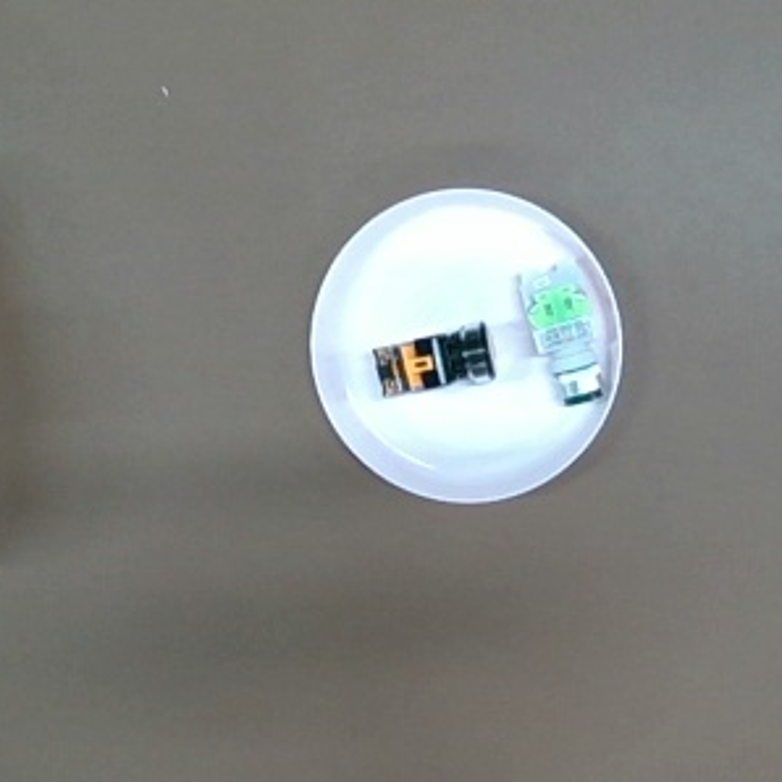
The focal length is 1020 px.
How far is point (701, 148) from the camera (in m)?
0.587
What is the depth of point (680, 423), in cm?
61.5
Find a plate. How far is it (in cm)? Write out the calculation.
Location: (436, 266)
Endpoints: (465, 190), (465, 502)
Span in the image = 502 - 190 = 312 px
True span ≈ 18.5 cm
Depth = focal length × true span / span in the image = 1020 × 18.5 / 312 = 60.5 cm
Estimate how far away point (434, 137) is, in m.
0.595
